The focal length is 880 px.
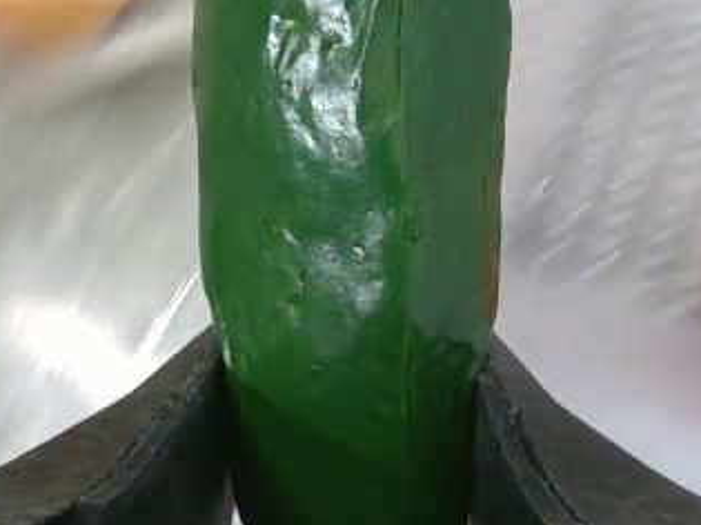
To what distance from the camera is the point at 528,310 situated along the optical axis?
301 mm

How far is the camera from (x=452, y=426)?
117mm

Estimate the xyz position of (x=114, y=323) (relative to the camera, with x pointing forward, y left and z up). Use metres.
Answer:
(0.326, 0.087, -0.022)

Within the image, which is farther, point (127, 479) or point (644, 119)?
point (644, 119)

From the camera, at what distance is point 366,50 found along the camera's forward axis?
101 millimetres

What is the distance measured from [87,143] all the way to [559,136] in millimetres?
177

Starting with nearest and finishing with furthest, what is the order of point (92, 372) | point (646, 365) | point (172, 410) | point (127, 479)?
1. point (127, 479)
2. point (172, 410)
3. point (646, 365)
4. point (92, 372)

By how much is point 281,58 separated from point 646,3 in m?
0.238

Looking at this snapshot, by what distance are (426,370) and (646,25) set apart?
0.765ft

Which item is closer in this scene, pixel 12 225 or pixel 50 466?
pixel 50 466

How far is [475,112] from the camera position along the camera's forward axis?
0.359 ft

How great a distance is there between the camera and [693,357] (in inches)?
11.30

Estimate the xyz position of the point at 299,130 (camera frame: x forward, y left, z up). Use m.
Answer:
(0.104, 0.006, 0.016)

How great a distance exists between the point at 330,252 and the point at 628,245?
0.212m

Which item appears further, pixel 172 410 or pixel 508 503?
pixel 172 410

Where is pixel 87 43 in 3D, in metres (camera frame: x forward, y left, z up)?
(0.340, 0.102, 0.085)

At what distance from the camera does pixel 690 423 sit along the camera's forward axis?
11.18 inches

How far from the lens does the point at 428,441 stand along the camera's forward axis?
0.115 m

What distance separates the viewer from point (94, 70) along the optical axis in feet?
1.114

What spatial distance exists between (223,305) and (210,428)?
16 millimetres

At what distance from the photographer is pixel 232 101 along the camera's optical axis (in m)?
0.108

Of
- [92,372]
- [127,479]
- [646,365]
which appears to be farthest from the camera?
[92,372]

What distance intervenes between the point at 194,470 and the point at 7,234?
263 millimetres
